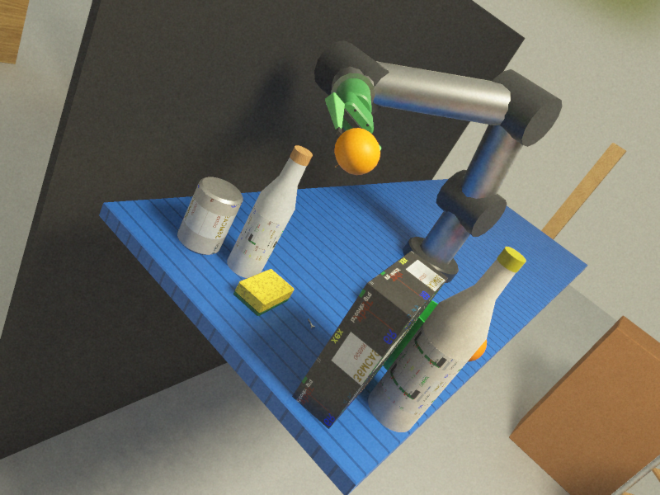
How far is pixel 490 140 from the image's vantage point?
1.074 meters

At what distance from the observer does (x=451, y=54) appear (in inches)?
66.89

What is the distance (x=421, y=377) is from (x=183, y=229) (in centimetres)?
43.8

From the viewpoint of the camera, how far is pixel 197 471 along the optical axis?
1.602m

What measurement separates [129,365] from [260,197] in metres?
0.925

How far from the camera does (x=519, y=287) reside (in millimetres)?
1468

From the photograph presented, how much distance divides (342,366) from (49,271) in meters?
0.703

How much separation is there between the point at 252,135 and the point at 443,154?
1.197 m

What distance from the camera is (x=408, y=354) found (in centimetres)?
72.5

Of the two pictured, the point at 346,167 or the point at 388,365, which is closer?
the point at 346,167

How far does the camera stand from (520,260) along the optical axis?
646 millimetres

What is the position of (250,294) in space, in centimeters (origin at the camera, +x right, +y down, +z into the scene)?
(-12.1, 7.1, 81.3)

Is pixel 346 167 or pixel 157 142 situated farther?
pixel 157 142

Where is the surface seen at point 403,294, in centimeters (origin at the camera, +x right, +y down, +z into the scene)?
(8.7, 5.7, 64.1)

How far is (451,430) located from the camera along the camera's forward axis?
234.6 cm

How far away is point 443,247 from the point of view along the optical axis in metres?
1.219

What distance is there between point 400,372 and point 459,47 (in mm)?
1301

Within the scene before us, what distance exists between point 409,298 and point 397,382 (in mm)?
154

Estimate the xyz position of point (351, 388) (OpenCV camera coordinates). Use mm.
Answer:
(26, 175, 667)

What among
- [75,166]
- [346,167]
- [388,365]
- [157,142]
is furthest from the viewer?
[157,142]

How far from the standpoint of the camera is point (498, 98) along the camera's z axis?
1007mm

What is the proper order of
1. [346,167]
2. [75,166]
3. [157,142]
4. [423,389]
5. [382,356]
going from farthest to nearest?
[157,142], [75,166], [346,167], [423,389], [382,356]
